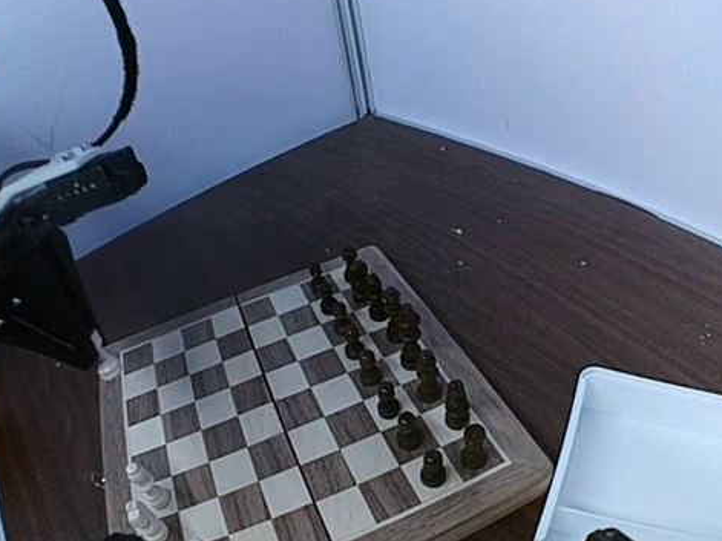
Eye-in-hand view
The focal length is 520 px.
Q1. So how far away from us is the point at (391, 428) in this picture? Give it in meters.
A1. 0.337

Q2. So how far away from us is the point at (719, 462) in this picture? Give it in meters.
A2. 0.285

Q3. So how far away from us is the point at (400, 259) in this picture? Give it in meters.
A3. 0.529

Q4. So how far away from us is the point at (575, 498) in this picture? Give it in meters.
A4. 0.292

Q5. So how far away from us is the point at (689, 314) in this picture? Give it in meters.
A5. 0.401

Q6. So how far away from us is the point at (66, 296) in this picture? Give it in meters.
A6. 0.268

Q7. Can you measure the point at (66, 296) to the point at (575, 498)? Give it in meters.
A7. 0.335

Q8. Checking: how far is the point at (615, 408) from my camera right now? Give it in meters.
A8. 0.330

